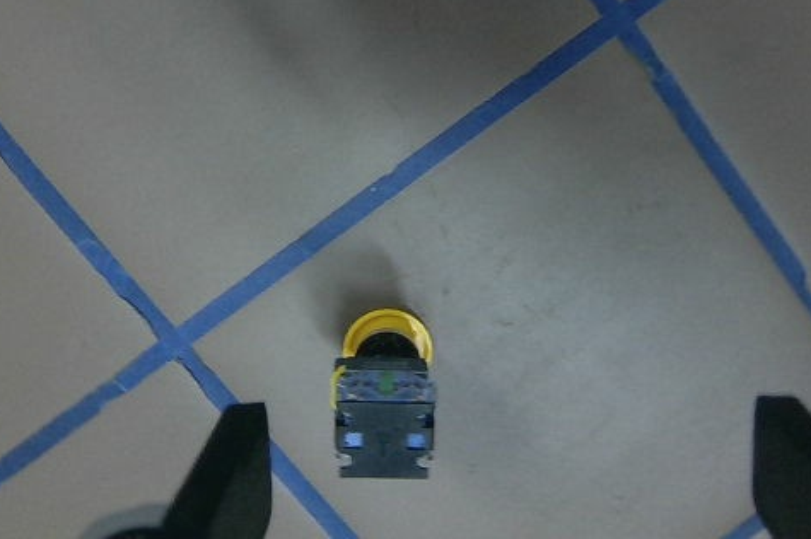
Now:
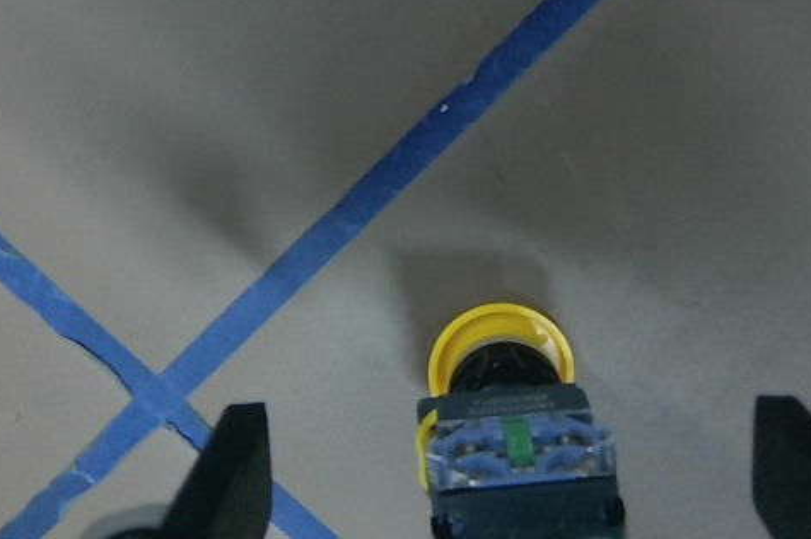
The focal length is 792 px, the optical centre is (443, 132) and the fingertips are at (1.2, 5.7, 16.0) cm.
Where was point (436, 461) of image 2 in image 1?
[340, 387]
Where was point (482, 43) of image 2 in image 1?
[401, 154]
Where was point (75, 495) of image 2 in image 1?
[113, 398]
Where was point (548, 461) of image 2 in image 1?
[400, 393]
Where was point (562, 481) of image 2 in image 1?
[404, 402]
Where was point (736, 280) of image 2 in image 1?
[535, 313]
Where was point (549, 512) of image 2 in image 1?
[395, 418]
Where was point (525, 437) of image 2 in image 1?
[390, 382]
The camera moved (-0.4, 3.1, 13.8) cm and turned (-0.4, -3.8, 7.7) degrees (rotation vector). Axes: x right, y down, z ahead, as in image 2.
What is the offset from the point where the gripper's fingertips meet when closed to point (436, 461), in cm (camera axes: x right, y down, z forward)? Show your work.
Match in image 1: (340, 387)
Lens distortion: small
Corrected for the turn = (340, 387) rotated by (0.4, 3.8, -7.7) degrees = (427, 388)
Shift in y = 388 - 461 = -73 px
Pixels from centre = 388 - 132 = 256 px
Depth = (focal length · move down - pixels from centre · move ahead) / shift = (792 · 3.1 - 256 · 13.8) / (-73) = (2455.2 - 3532.8) / (-73) = -1077.6 / (-73) = 14.8 cm
Right of the camera = (x - centre x) · depth / focal length = (436 - 443) · 14.8 / 792 = -0.1 cm
Down from the camera = (y - centre y) · depth / focal length = (461 - 132) · 14.8 / 792 = 6.1 cm
Offset = (right, down, depth) - fingertips = (-0.1, 6.1, 14.8) - (1.2, 5.7, 16.0) = (-1.3, 0.4, -1.2) cm
Would the fingertips close on that exact spot? yes
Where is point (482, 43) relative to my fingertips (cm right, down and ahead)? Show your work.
Match in image 1: (401, 154)
Lens distortion: small
Corrected for the turn = (401, 154) rotated by (0.4, 3.8, -7.7) degrees = (456, 150)
Shift in y = 150 - 43 = 107 px
Pixels from centre = 150 - 132 = 18 px
Depth = (focal length · move down - pixels from centre · move ahead) / shift = (792 · 3.1 - 18 · 13.8) / 107 = (2455.2 - 248.4) / 107 = 2206.8 / 107 = 20.6 cm
Right of the camera = (x - centre x) · depth / focal length = (482 - 443) · 20.6 / 792 = 1.0 cm
Down from the camera = (y - centre y) · depth / focal length = (43 - 132) · 20.6 / 792 = -2.3 cm
Offset = (right, down, depth) - fingertips = (1.0, -2.3, 20.6) - (1.2, 5.7, 16.0) = (-0.2, -8.0, 4.6) cm
Would the fingertips close on that exact spot? no
